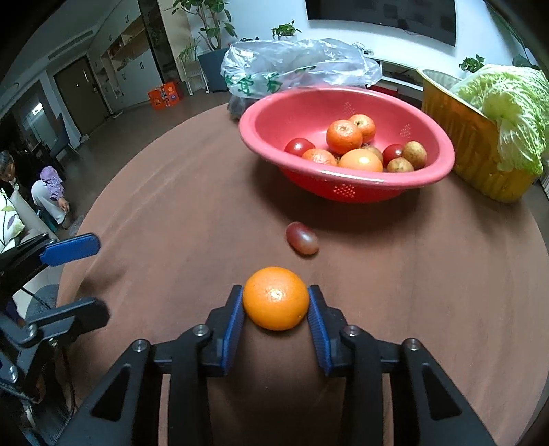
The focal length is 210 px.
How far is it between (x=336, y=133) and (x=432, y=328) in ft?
0.632

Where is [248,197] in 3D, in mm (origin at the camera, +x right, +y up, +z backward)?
(-25, 37, -190)

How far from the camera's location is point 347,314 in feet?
0.395

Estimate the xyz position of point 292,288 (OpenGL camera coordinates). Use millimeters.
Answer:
(9, -26, -107)

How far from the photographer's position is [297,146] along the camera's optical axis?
17.9 cm

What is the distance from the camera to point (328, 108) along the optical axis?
22.1 centimetres

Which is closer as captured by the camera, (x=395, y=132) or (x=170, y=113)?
(x=395, y=132)

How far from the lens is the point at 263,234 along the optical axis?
0.538 ft

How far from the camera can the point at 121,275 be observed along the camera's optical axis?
15.9 cm

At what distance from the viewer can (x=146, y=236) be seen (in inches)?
7.14

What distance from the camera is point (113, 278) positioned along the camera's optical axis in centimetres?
15.8

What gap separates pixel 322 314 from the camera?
9.3 centimetres

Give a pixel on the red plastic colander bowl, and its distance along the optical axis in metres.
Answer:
(309,106), 0.217 metres

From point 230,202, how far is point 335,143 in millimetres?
120

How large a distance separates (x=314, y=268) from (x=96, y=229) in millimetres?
275

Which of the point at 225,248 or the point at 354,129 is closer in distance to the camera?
the point at 225,248

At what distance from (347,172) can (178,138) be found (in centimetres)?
30.5

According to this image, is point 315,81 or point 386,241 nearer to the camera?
point 386,241
